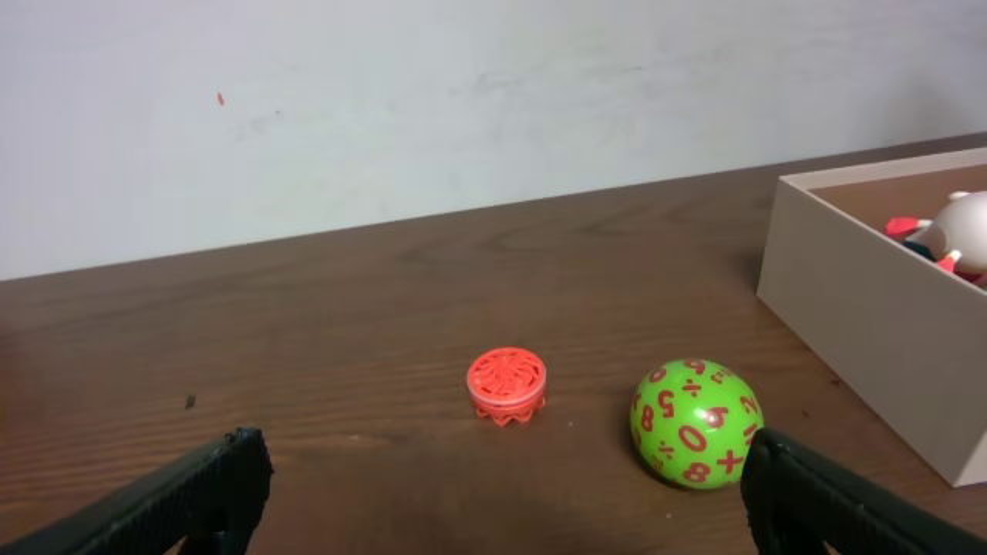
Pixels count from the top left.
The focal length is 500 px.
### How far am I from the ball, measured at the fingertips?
17.1 cm

